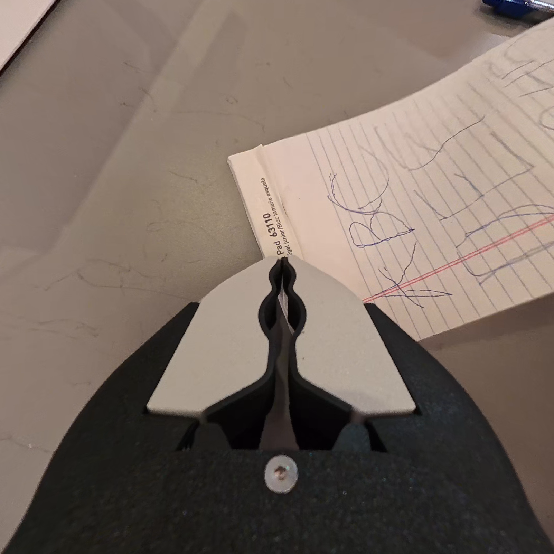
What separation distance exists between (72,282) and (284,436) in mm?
130

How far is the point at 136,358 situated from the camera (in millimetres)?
76

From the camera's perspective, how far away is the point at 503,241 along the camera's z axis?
0.501 feet

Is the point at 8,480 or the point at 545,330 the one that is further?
the point at 545,330

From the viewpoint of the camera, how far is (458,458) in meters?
0.05

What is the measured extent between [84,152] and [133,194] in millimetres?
33

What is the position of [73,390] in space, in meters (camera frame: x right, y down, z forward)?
(-0.095, 0.054, 0.133)

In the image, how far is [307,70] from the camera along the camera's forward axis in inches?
6.69

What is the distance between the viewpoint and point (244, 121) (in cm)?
16.1

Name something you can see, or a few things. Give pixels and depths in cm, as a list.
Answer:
- lined notepad [269, 207]: 15.4 cm

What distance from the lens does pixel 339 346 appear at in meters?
0.08

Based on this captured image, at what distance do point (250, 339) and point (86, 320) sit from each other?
0.10 meters

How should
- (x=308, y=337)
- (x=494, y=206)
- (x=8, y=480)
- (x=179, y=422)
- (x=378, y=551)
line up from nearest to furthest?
(x=378, y=551), (x=179, y=422), (x=308, y=337), (x=8, y=480), (x=494, y=206)

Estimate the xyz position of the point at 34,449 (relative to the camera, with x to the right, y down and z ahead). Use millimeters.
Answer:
(-109, 78, 128)

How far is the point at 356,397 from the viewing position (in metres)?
0.07

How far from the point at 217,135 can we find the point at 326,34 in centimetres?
9.8

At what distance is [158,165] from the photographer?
0.15 m

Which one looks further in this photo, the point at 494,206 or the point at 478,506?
the point at 494,206
